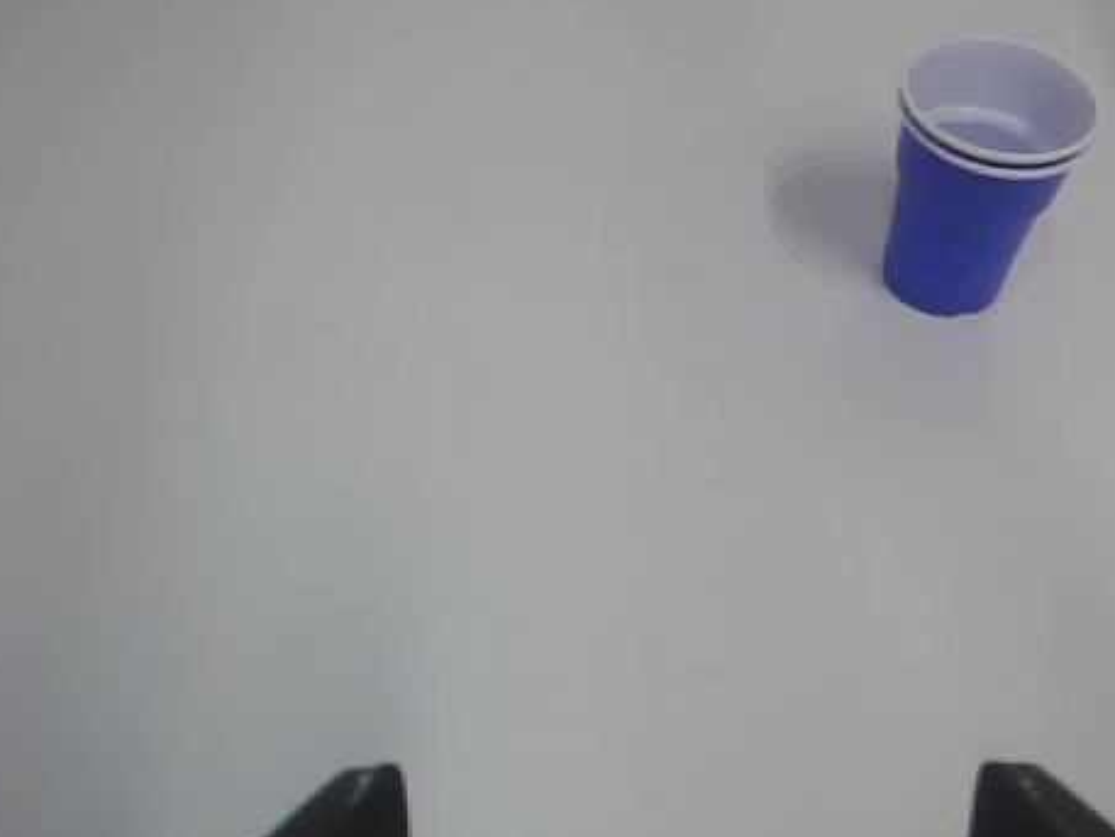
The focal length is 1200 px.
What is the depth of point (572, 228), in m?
0.515
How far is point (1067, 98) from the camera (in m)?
0.472
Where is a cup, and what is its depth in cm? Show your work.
Location: (999, 118)
Endpoints: (978, 310), (1004, 46)
Span in the image = √((1004 − 978)² + (310 − 46)²) = 265 px
Real span ≈ 10.4 cm
Distance from the camera = focal length × real span / span in the image = 1200 × 10.4 / 265 = 47.1 cm
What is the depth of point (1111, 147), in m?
0.574
